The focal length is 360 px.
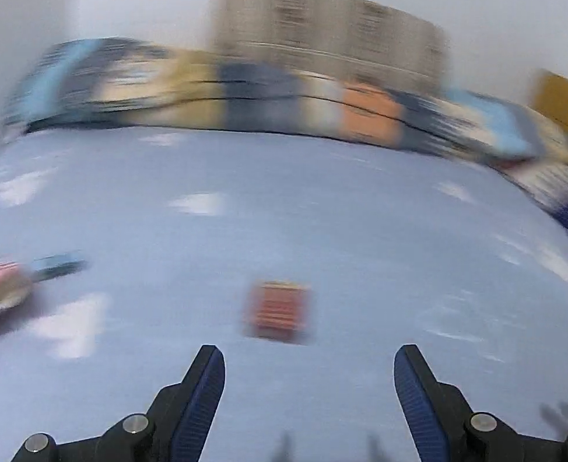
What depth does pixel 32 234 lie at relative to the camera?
449mm

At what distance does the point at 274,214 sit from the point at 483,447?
1.724 ft

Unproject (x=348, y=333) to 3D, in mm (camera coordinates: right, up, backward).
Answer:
(71, -114, -382)

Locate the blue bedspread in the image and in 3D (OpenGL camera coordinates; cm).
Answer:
[312, 233], at (4.3, -0.3, -54.6)

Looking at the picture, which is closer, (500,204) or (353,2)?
(500,204)

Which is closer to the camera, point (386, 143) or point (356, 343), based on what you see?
point (356, 343)

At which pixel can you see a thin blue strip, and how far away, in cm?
[58,268], 39.3 cm

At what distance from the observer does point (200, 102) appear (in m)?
0.856

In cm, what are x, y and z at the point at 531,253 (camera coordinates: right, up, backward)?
(50.0, -3.7, -60.0)

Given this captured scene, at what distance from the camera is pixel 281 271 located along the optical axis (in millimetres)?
457

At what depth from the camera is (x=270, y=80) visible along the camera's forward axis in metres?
0.884

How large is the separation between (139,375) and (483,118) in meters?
1.087

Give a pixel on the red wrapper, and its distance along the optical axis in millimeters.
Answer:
(278,311), 368 millimeters

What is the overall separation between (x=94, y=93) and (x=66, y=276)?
0.577 m

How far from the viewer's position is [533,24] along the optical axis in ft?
3.493

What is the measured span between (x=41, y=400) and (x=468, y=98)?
1334 mm

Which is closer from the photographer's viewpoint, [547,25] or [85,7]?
[85,7]

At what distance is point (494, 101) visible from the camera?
1.009 m

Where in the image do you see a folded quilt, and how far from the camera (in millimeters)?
[253, 98], 872 millimeters

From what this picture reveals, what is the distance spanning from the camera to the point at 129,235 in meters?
0.481

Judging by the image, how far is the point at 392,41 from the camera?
1.010 metres
